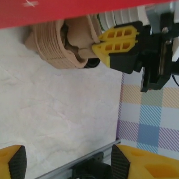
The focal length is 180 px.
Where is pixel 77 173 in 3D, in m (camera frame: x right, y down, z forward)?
(-0.036, 0.246, 0.512)

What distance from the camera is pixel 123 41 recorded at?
0.766 ft

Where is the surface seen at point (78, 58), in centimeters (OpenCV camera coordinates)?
(-1.9, -5.1, 29.1)

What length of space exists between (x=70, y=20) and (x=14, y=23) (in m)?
0.109

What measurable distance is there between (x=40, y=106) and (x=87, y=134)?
0.810 feet

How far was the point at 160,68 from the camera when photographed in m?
0.212

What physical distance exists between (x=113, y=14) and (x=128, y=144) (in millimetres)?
665

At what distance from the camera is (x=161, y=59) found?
215mm

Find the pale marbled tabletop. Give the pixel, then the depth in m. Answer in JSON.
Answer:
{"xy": [7, 100], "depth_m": 0.296}

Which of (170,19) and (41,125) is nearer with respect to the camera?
(170,19)

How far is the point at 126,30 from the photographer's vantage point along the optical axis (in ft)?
0.781

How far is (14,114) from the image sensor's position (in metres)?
0.312

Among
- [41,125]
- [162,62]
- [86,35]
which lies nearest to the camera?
[162,62]

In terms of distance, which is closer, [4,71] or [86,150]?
[4,71]

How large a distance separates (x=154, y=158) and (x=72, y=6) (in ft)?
0.336

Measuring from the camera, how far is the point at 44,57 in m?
0.281

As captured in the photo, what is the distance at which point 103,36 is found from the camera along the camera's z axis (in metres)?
0.250

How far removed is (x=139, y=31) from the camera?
0.230 meters
